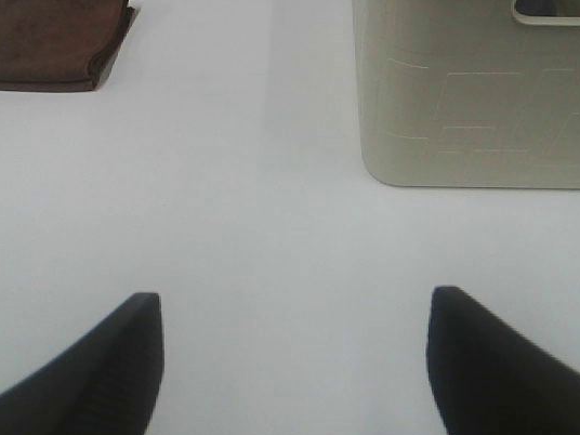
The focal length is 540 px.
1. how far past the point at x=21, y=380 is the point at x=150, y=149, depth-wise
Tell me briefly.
Around 0.12 meters deeper.
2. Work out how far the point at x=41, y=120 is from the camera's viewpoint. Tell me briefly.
0.49 meters or so.
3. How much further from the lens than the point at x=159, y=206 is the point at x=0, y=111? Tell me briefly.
0.07 meters.
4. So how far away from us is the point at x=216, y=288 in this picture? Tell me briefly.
Somewhere near 0.39 meters.
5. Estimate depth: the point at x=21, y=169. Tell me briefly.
Approximately 0.46 meters.
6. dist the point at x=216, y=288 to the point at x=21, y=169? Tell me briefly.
About 0.21 meters apart.
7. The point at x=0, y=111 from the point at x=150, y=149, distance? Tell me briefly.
Around 0.15 meters, point to point.
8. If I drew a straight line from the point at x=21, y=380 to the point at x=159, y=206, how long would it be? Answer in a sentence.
It comes to 0.15 meters.
